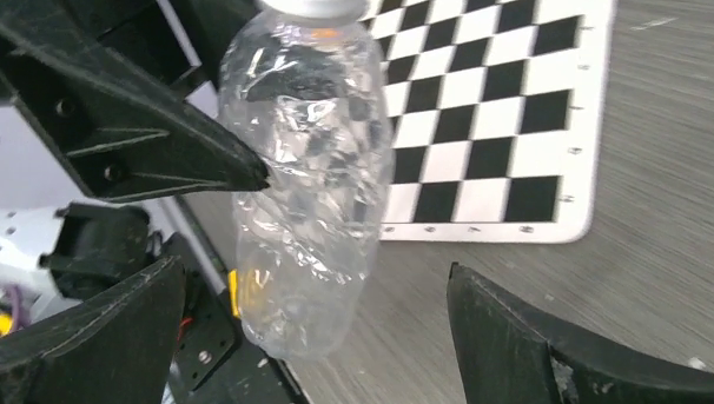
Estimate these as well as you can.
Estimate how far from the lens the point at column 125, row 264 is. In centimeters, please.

~41.7 centimeters

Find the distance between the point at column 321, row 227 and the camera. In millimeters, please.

~180 millimeters

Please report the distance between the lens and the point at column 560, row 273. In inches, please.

~12.9 inches

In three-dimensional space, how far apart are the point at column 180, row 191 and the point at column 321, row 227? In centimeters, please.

~5.6 centimeters

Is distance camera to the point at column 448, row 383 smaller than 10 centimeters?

no

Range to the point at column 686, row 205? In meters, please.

~0.306 meters

